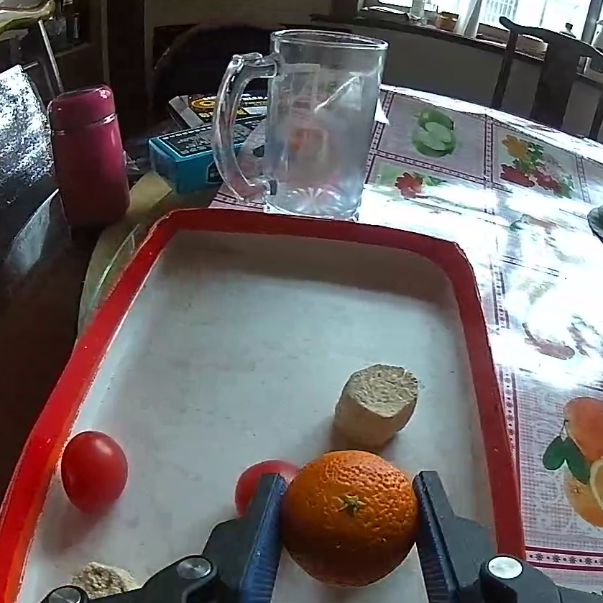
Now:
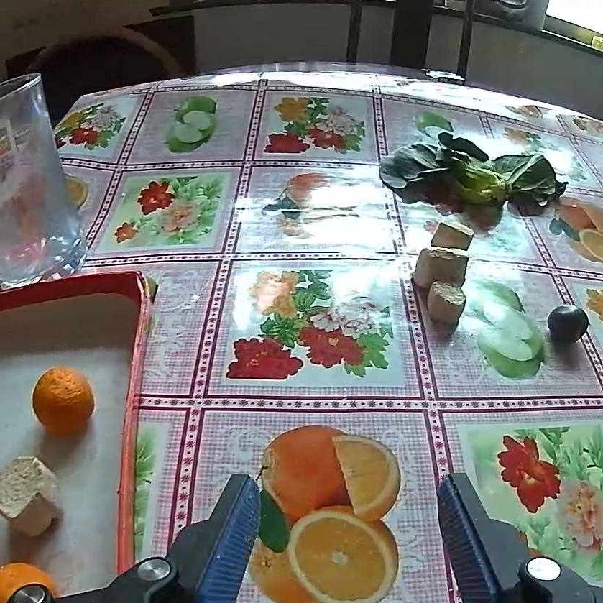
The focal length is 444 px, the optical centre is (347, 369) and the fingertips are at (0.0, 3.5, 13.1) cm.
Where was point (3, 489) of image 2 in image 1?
[366, 390]
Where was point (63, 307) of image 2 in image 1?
[361, 251]
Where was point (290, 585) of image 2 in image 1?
[594, 508]
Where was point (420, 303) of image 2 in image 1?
out of view
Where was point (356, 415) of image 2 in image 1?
out of view
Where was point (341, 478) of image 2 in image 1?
out of view
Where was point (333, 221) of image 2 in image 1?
[565, 251]
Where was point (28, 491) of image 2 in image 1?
[401, 396]
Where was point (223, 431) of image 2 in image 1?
[531, 387]
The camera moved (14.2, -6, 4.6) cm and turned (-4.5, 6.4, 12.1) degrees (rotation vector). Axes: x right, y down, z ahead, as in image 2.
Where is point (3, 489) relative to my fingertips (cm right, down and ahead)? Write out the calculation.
Match in image 1: (366, 390)
Lens distortion: too large to triangulate
Estimated depth ≈ 15.1 cm
Right of the camera ≈ -15.6 cm
Down from the camera ≈ 5.5 cm
Offset = (right, down, depth) - fingertips = (-15.6, 5.5, 15.1) - (0.0, 3.5, 13.1) = (-15.6, 2.0, 2.0) cm
Is that point where the fingertips would close? no
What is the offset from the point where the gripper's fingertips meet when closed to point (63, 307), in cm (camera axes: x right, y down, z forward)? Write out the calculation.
Match in image 1: (361, 251)
Lens distortion: too large to triangulate
Estimated depth ≈ 24.0 cm
Right of the camera ≈ -18.2 cm
Down from the camera ≈ -4.0 cm
Offset = (right, down, depth) - fingertips = (-18.2, -4.0, 24.0) - (0.0, 3.5, 13.1) = (-18.2, -7.5, 10.9) cm
Is that point where the fingertips would close? no
